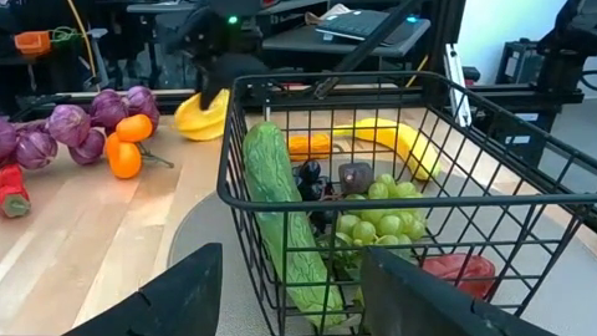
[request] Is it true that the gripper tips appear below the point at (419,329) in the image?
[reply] no
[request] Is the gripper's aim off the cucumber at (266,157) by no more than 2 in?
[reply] yes
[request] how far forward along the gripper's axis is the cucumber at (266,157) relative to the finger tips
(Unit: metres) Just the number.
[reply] 0.20
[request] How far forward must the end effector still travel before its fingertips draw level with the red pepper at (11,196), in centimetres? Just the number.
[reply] 29
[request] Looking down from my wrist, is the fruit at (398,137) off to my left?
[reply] no
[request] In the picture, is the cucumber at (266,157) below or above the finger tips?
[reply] above
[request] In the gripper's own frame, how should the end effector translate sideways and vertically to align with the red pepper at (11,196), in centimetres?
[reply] left by 27, down by 9
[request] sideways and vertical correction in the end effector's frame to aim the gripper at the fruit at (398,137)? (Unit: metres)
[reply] right by 0.16, down by 0.05
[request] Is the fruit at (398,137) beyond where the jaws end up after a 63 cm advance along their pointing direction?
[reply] no
